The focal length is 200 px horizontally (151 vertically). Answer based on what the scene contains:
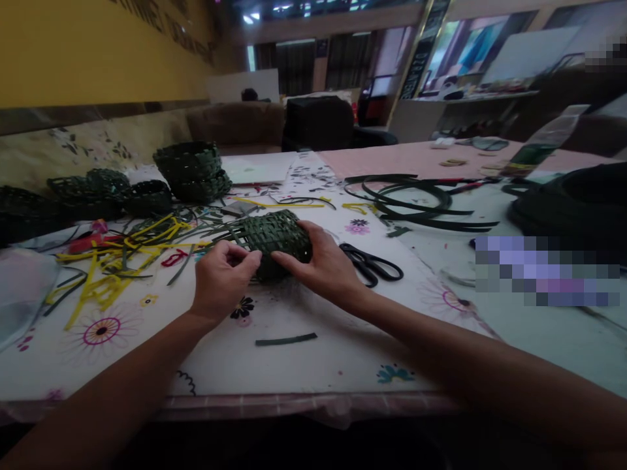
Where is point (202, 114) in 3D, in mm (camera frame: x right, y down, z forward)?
(-808, -1188, 1376)

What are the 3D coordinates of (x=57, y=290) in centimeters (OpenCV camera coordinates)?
(-48.5, 14.2, 27.4)

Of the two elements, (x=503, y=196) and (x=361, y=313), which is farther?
(x=503, y=196)

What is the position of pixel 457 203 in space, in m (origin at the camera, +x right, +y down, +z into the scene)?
(0.363, -0.107, 0.660)

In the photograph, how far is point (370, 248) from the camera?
44.9 cm

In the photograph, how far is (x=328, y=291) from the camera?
0.25 m

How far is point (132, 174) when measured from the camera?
0.87 meters

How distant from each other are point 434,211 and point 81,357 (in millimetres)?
785

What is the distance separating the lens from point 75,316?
0.25 m

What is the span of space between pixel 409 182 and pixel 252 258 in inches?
27.00

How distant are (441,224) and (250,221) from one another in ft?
1.50

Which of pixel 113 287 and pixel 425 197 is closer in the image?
pixel 113 287

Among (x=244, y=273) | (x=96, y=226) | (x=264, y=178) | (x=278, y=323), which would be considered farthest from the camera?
(x=264, y=178)

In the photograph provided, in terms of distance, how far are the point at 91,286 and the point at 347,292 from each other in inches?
18.15

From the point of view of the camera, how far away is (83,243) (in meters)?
0.39

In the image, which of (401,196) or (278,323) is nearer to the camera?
(278,323)

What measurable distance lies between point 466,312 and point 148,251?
1.949ft

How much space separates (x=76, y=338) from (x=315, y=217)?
0.55 meters

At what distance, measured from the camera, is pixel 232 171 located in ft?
2.58

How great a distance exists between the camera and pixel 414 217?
573 mm

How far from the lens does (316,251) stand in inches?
10.86

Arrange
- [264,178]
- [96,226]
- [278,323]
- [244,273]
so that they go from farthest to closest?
[264,178]
[96,226]
[278,323]
[244,273]

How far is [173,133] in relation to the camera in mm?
1329
